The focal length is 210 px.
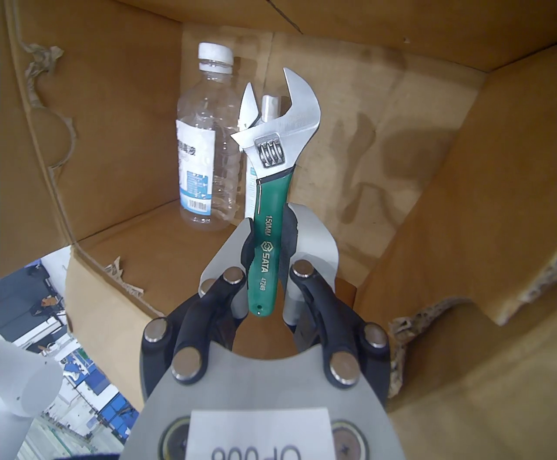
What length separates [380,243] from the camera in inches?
8.28

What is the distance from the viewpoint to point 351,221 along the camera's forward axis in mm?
212

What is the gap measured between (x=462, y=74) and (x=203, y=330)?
224 mm

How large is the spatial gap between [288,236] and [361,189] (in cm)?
12.1

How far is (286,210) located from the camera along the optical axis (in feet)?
0.382

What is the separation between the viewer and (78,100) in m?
0.172

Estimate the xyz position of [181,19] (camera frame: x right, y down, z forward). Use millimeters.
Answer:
(-91, -215, 204)

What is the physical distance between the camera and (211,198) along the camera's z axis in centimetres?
22.4

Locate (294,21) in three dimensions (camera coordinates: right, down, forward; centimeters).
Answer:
(1.9, -14.9, 14.5)

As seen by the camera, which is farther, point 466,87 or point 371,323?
point 466,87

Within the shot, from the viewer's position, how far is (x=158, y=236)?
0.250 metres

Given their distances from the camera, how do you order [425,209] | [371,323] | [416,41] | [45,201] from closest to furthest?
[371,323], [416,41], [425,209], [45,201]

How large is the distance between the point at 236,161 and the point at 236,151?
0.038ft

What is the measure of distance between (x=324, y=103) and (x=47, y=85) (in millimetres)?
226

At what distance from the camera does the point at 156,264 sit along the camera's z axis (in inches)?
8.61

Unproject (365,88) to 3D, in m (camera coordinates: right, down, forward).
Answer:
(0.079, -0.110, 0.162)

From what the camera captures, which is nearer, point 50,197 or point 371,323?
point 371,323

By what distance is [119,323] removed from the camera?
0.193 m

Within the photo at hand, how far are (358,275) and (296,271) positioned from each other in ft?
0.595

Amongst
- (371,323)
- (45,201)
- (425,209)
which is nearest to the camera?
(371,323)

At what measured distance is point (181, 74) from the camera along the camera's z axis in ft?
0.788

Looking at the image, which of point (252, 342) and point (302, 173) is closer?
point (252, 342)

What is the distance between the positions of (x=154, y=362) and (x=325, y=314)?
0.184 feet
